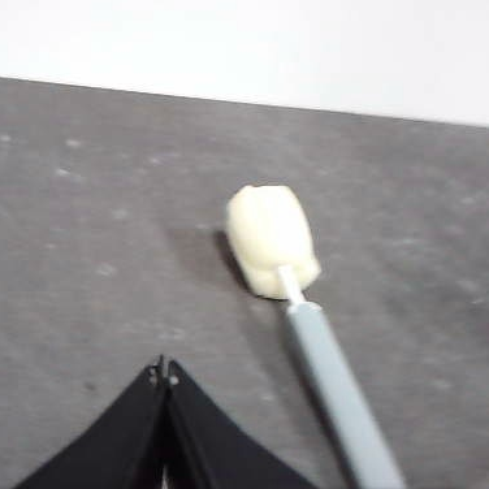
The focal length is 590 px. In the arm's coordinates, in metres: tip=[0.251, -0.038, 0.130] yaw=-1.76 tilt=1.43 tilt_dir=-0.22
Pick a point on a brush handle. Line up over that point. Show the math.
Brush handle: pixel (377, 474)
Going straight down, the gripper lands: below the image
Gap right in the image ≈ 0.118 m
Gap up in the image ≈ 0.084 m
Image right, in the arm's axes = (cos(yaw), sin(yaw)) = (cos(-1.76), sin(-1.76)) = (-0.188, -0.982)
Image up, in the arm's axes = (-sin(yaw), cos(yaw)) = (0.982, -0.188)
Move = gap right × image right + gap up × image up = 0.118 × (-0.188, -0.982) + 0.084 × (0.982, -0.188) = (0.060, -0.132) m
Target = tip + move = (0.251, -0.038) + (0.060, -0.132) = (0.311, -0.170) m
Distance to move = √(0.060² + (-0.132)²) = 0.145 m
Lined up before the move (within 0.02 m)? 0.145 ≥ 0.02, so no
